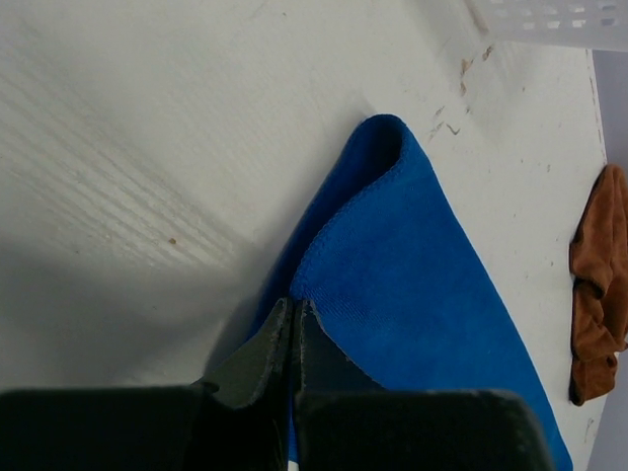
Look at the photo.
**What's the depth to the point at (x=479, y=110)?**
0.267 m from the camera.

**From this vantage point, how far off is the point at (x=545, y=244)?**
Approximately 0.392 m.

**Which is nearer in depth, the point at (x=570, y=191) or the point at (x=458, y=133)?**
The nearer one is the point at (x=458, y=133).

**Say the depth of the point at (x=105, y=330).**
I'd say 0.124 m.

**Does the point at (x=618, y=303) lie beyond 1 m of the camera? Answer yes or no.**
no

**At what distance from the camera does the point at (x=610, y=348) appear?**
It's roughly 0.515 m from the lens.

